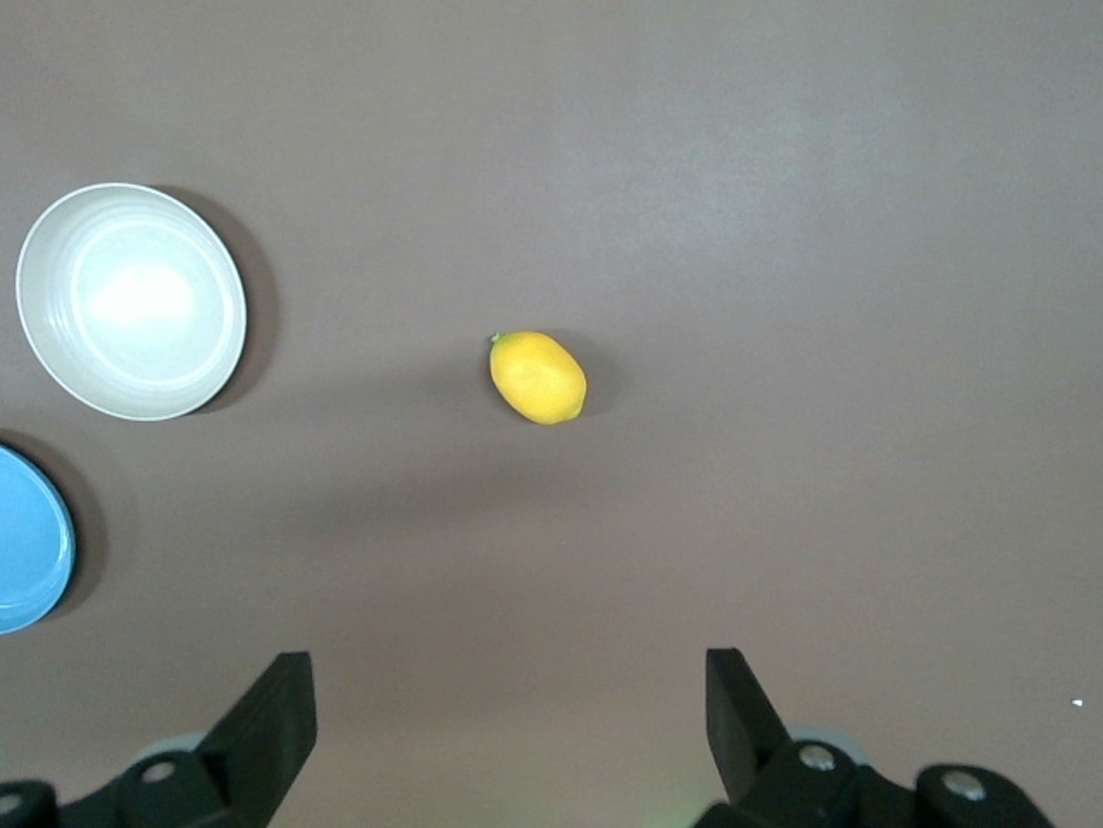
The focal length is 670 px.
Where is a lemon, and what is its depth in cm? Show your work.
Location: (536, 378)
Opposite edges: (492, 378), (586, 378)
Apparent size = 586 - 492 = 94 px
Actual size: about 7.6 cm
Depth = focal length * actual size / apparent size = 670 * 7.6 / 94 = 54.2 cm
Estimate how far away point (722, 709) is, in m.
0.13
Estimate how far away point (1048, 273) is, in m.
0.53
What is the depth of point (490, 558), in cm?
60.0
